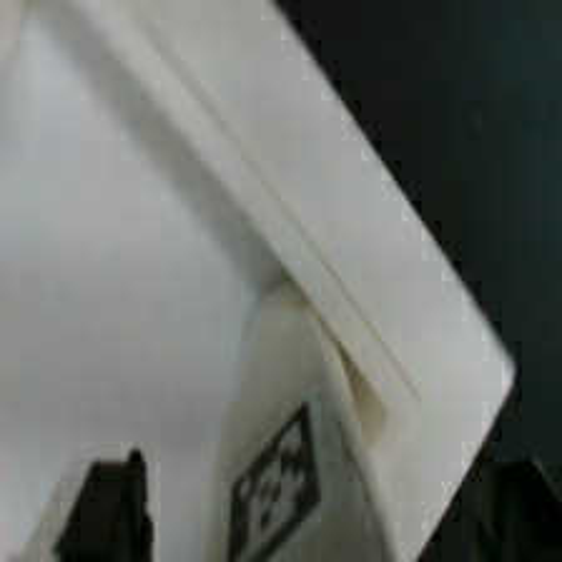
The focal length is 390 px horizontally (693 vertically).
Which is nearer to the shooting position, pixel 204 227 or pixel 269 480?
pixel 269 480

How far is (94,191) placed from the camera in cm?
12.1

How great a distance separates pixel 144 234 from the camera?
0.408ft

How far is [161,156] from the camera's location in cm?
12.1

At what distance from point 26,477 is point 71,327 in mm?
36

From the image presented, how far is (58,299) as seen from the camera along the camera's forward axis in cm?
12.6

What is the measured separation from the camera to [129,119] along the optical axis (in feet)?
0.388

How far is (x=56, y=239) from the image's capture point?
123 millimetres

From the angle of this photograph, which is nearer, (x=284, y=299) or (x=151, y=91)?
(x=151, y=91)

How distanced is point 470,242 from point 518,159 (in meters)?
0.021

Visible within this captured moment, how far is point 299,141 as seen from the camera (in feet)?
0.321

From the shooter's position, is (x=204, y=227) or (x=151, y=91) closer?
(x=151, y=91)

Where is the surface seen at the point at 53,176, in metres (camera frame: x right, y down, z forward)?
(-0.069, -0.017, 0.120)

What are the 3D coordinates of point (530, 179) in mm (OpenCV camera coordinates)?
(83, -18, 134)

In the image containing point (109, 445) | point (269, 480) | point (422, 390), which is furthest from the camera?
point (109, 445)

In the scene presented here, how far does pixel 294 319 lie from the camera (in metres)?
0.110

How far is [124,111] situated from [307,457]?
0.082 meters

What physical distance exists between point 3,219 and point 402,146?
4.91 inches

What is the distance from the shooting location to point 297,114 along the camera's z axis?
97 millimetres

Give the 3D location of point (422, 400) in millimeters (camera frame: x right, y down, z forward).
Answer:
(39, 20, 111)

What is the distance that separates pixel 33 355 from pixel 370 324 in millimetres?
106

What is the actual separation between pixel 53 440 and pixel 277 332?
0.269 feet

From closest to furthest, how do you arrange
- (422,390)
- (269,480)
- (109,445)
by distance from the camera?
(269,480), (422,390), (109,445)
